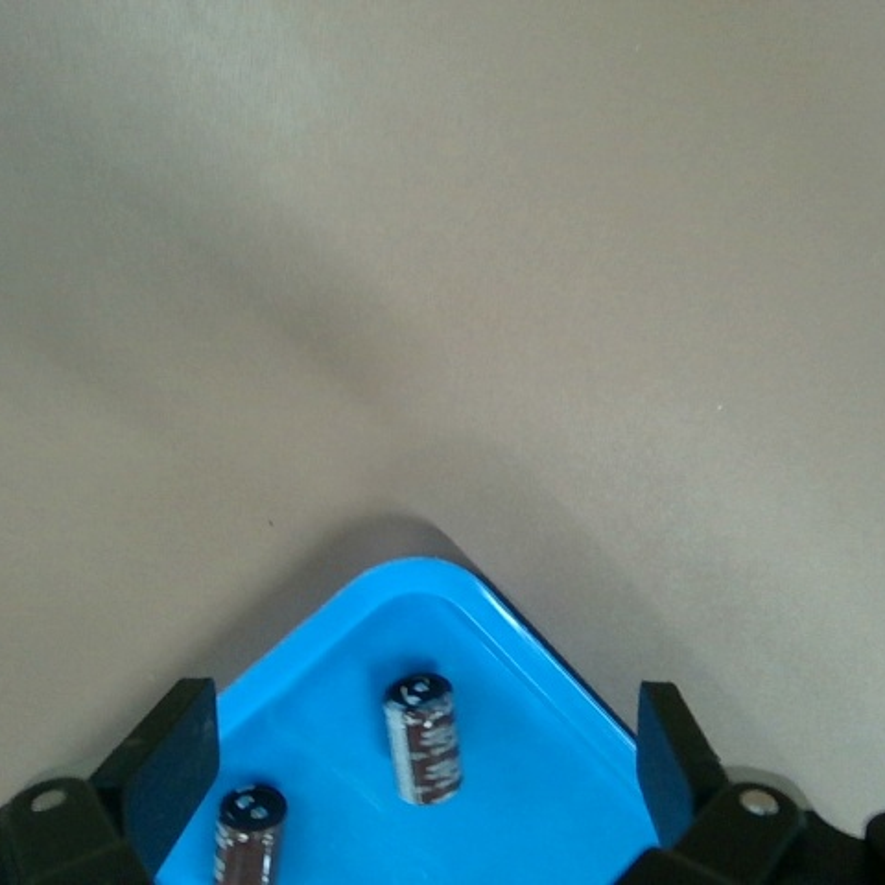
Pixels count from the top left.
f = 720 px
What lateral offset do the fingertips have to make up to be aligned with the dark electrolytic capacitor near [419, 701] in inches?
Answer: Left 0.5 inches
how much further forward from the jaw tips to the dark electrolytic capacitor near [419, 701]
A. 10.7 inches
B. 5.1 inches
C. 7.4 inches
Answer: B
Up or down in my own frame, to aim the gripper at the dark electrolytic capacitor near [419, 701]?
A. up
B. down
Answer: B
